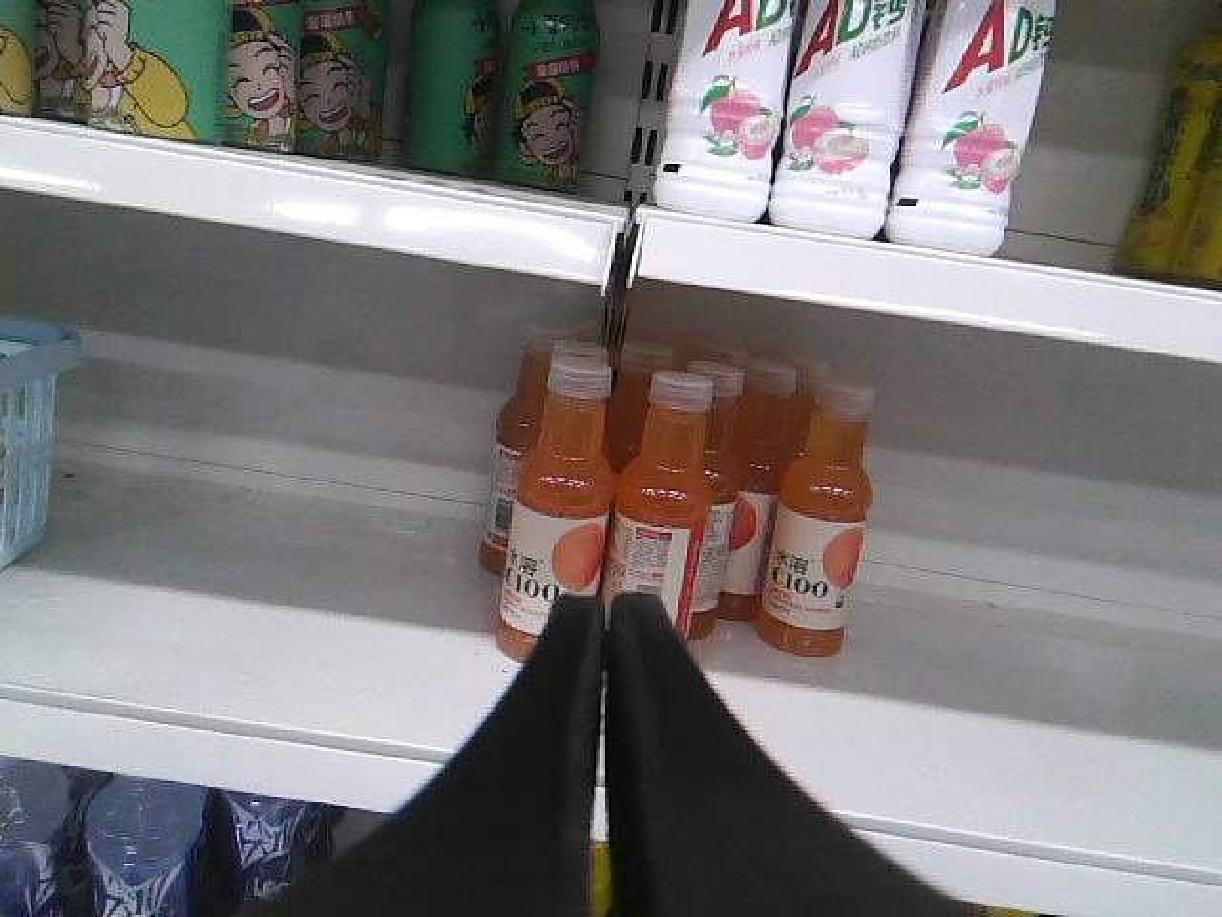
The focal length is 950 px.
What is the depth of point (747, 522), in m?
0.697
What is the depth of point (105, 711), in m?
0.510
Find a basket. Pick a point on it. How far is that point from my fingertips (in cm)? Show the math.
Where the fingertips would meet: at (608, 664), depth ~ 12.0 cm
Basket: at (35, 348), depth ~ 60.0 cm
Forward = object depth - fingertip depth = 60.0 - 12.0 = 48.0 cm
Right of the fingertips ~ -35.9 cm
Down from the fingertips ~ -8.0 cm
Distance = sqrt(forward**2 + right**2 + down**2) = sqrt(48.0**2 + (-35.9)**2 + (-8.0)**2) = 60.5 cm
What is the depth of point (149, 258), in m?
0.798
